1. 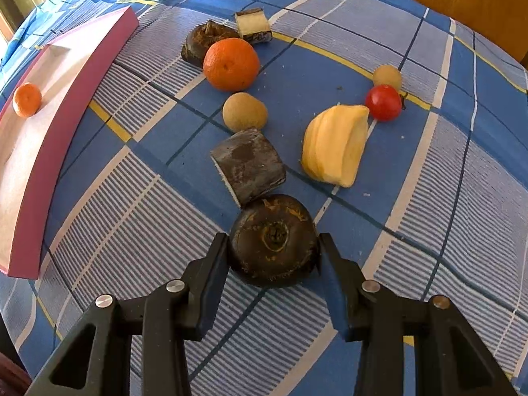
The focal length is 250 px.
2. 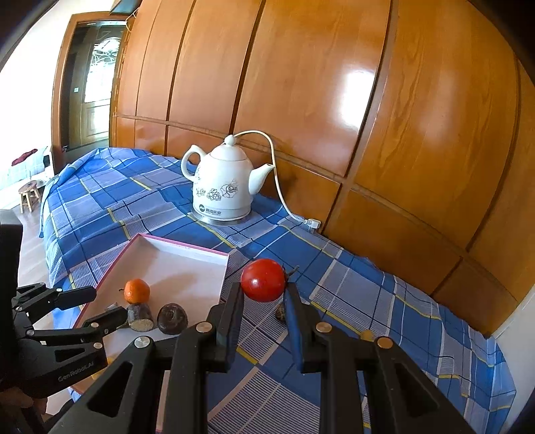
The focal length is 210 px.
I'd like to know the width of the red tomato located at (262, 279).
0.026 m.
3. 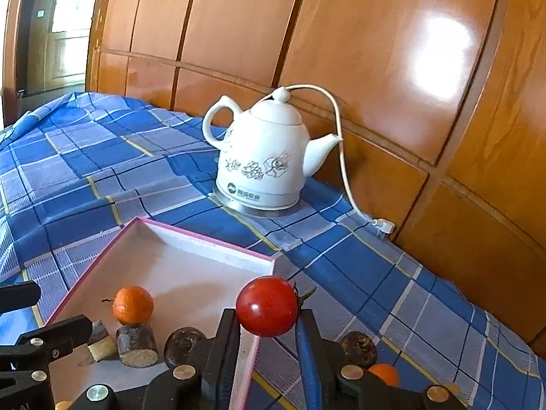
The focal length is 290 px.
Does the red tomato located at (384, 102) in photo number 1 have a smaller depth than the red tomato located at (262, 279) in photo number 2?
No.
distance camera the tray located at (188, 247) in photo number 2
0.352 m.
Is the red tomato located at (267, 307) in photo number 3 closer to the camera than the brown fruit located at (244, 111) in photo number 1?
Yes.
